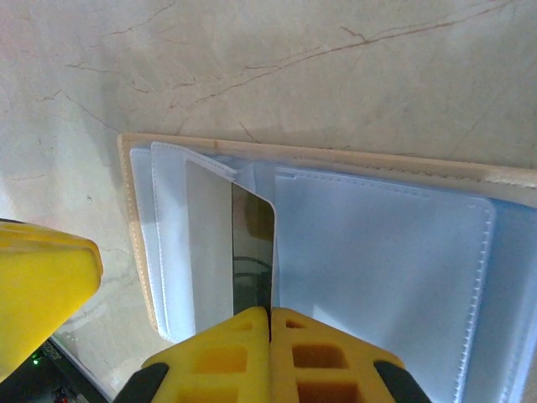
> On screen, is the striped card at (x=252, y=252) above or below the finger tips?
above
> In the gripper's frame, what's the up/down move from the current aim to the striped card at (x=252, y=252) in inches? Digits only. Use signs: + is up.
0.2
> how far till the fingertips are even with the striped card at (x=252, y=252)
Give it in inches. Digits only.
1.1
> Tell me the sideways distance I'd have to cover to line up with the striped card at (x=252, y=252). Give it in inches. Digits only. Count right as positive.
-0.2
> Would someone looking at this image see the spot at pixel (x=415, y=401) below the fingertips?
yes
